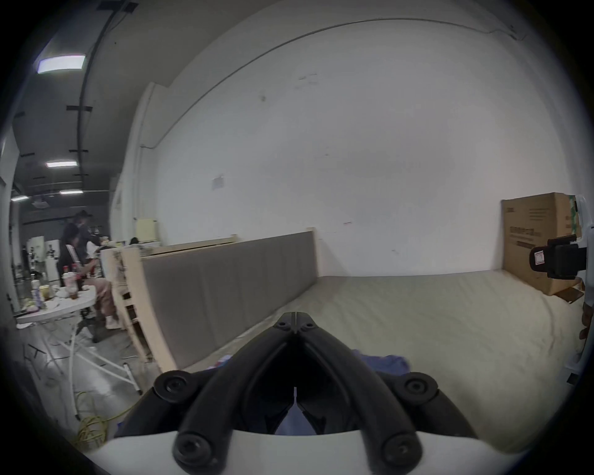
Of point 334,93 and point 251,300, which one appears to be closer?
point 251,300

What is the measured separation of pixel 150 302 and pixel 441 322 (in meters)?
0.94

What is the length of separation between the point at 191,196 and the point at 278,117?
1585mm

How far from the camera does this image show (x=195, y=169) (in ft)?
6.68

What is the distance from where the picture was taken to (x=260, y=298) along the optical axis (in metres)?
0.72

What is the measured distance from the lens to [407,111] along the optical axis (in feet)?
3.03

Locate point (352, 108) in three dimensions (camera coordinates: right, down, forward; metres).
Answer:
(0.439, -1.043, 1.114)

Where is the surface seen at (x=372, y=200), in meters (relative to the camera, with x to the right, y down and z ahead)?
(0.528, -0.267, 1.155)

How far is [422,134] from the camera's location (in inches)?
35.84

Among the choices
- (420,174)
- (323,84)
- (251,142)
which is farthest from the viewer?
(251,142)

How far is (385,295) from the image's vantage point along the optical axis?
2.696 feet

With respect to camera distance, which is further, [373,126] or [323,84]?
[323,84]

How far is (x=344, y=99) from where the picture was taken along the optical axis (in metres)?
1.13

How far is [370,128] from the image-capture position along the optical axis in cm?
108.3

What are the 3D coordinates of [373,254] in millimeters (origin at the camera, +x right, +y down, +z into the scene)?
(551, 116, 1187)

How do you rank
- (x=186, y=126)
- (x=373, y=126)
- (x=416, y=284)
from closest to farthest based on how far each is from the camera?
(x=416, y=284) < (x=373, y=126) < (x=186, y=126)

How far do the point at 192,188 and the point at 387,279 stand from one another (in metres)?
2.48

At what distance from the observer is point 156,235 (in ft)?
9.13

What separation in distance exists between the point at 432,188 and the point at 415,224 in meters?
0.28

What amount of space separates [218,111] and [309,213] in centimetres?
189.2

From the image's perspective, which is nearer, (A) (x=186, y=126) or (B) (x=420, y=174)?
(B) (x=420, y=174)

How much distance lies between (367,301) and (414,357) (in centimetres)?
43.4

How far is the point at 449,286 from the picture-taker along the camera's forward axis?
71.7 centimetres
